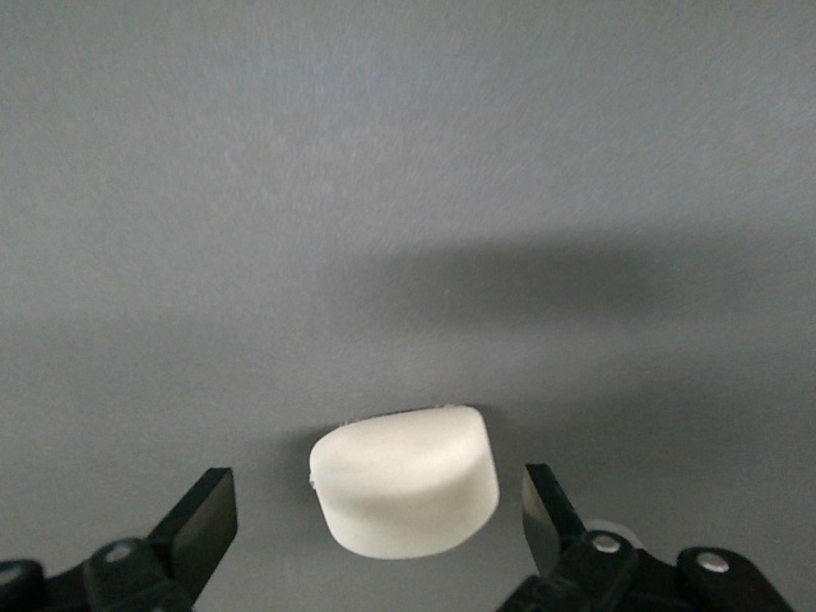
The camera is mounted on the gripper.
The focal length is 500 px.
Sideways distance, fingertips to the bun in centimeters? Leave out the unit. Count right as positive. Answer: 0.8
